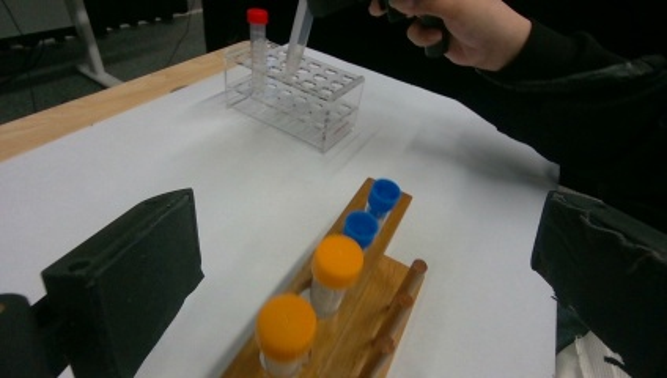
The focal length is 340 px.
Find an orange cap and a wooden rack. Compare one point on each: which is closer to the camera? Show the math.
Orange cap: at (285, 325), depth ≈ 11.6 cm
Wooden rack: at (357, 336), depth ≈ 23.3 cm
Comparison: 11.6 < 23.3
Closer to the camera: orange cap
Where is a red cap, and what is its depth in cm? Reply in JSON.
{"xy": [258, 14], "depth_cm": 36.5}
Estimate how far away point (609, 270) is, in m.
0.07
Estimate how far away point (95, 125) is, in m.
0.39
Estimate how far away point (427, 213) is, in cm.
35.7
